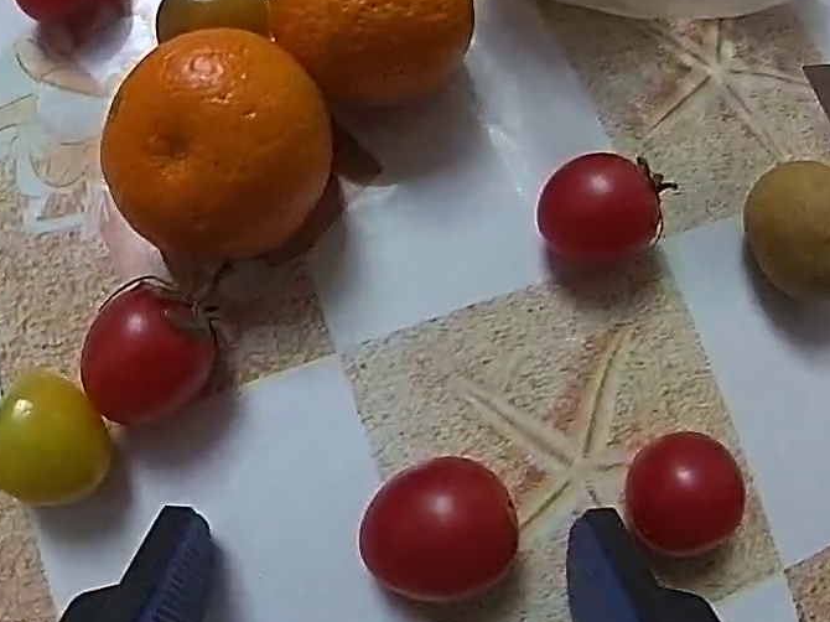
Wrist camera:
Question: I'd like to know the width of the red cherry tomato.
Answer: 2.4 centimetres.

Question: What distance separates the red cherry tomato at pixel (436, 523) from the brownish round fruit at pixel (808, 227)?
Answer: 8.0 centimetres.

